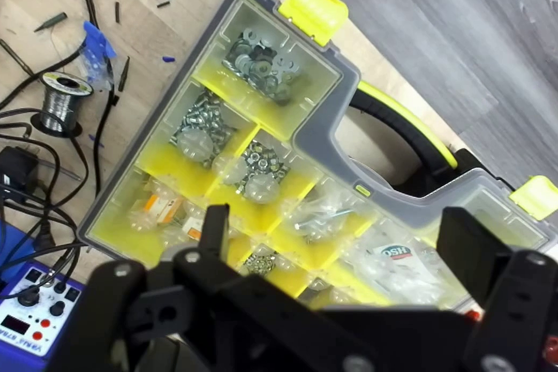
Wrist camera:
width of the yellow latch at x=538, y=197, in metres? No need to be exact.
About 0.04 metres, judging by the image.
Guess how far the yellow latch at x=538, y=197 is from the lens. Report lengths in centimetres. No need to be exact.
Around 39 centimetres.
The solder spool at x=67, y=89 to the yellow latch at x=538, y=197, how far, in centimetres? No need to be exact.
Approximately 50 centimetres.
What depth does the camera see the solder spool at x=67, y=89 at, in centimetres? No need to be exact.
I'd estimate 43 centimetres.
